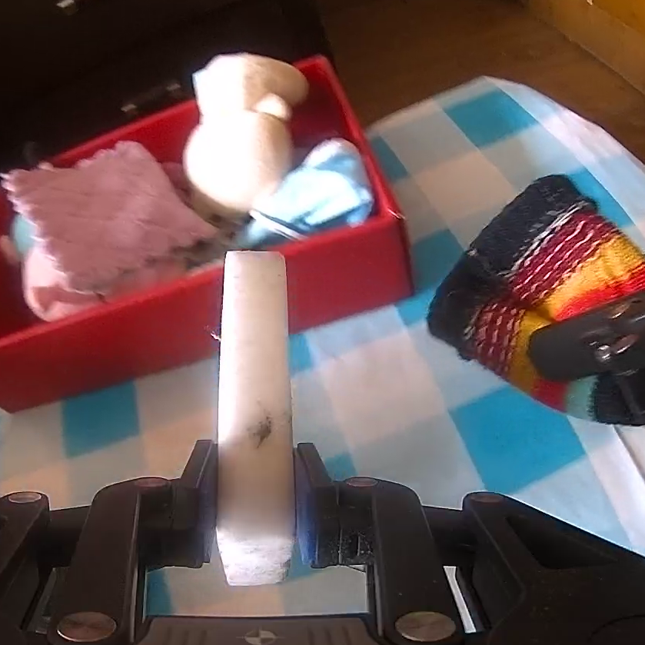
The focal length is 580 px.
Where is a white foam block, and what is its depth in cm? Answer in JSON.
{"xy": [254, 375], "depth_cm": 15.7}
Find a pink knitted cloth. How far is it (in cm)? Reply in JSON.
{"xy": [100, 214], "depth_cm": 33.9}
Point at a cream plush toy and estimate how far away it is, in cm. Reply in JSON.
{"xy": [238, 144], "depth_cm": 33.3}
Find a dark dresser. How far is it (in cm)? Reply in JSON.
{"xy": [108, 6], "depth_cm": 66.5}
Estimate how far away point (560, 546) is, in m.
0.075
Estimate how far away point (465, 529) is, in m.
0.087
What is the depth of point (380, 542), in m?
0.080
